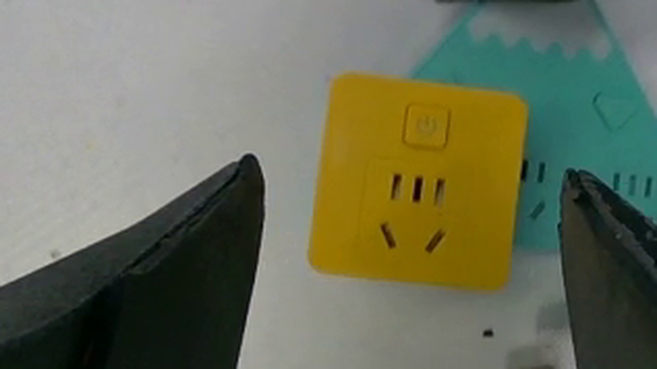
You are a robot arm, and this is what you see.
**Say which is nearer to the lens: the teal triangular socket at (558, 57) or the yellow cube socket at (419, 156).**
The yellow cube socket

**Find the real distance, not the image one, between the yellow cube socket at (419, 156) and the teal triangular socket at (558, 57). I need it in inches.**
3.7 in

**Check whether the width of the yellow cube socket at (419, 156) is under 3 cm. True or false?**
False

